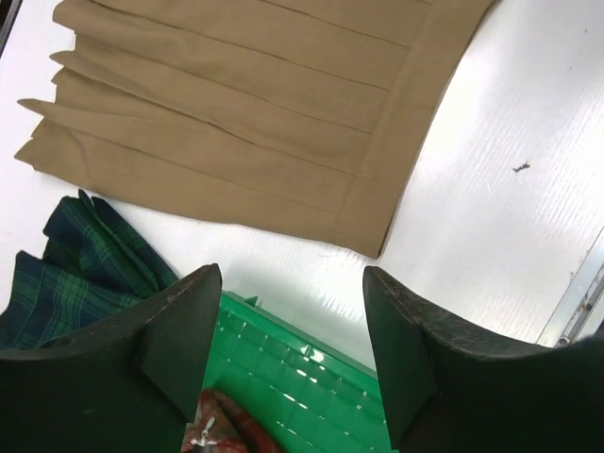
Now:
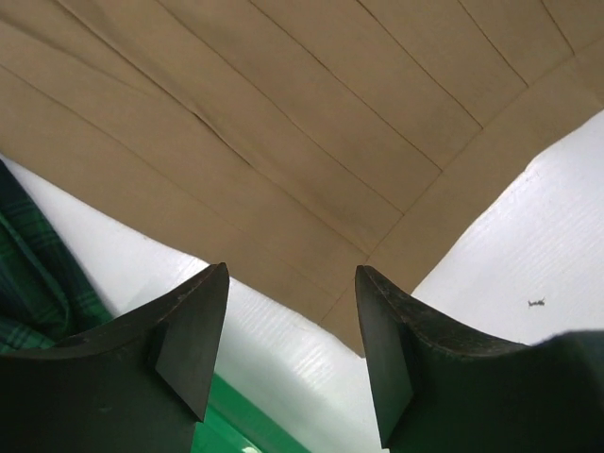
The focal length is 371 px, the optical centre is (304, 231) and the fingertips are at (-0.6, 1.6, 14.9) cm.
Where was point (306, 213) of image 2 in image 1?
[298, 160]
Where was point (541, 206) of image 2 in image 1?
[489, 86]
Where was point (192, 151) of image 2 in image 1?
[213, 147]
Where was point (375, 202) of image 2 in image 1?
[345, 133]
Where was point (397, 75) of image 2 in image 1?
[333, 42]
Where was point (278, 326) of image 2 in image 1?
[307, 258]
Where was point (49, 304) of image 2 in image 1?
[145, 284]
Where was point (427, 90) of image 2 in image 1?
[357, 41]
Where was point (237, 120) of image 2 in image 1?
[235, 116]
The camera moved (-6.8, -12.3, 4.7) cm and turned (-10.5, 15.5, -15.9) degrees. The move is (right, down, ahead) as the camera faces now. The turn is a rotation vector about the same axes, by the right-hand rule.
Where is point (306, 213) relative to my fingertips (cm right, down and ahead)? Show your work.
In image 1: (298, 160)
Lens distortion: small
Without the rotation = (298, 160) rotated by (10.5, -15.5, 15.9) degrees = (225, 69)
Shift in y = 69 - 213 = -144 px
Pixels from centre = 69 - 231 = -162 px
Depth = (focal length * move down - pixels from centre * move ahead) / shift = (371 * (-12.3) - (-162) * 4.7) / (-144) = (-4563.3 - (-761.4)) / (-144) = -3801.9 / (-144) = 26.4 cm
Right of the camera = (x - centre x) * depth / focal length = (306 - 304) * 26.4 / 371 = 0.1 cm
Down from the camera = (y - centre y) * depth / focal length = (213 - 231) * 26.4 / 371 = -1.3 cm
Offset = (right, down, depth) - fingertips = (0.1, -1.3, 26.4) - (-0.6, 1.6, 14.9) = (0.7, -2.9, 11.5) cm
Would the fingertips close on that exact spot? no
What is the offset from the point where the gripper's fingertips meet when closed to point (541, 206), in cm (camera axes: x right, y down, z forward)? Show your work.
In image 1: (489, 86)
Lens distortion: small
Without the rotation = (489, 86) rotated by (10.5, -15.5, 15.9) degrees = (426, 65)
Shift in y = 65 - 206 = -141 px
Pixels from centre = 65 - 231 = -166 px
Depth = (focal length * move down - pixels from centre * move ahead) / shift = (371 * (-12.3) - (-166) * 4.7) / (-141) = (-4563.3 - (-780.2)) / (-141) = -3783.1 / (-141) = 26.8 cm
Right of the camera ≈ 17.3 cm
Down from the camera ≈ -1.9 cm
Offset = (right, down, depth) - fingertips = (17.3, -1.9, 26.8) - (-0.6, 1.6, 14.9) = (17.9, -3.5, 11.9) cm
Would the fingertips close on that exact spot? no
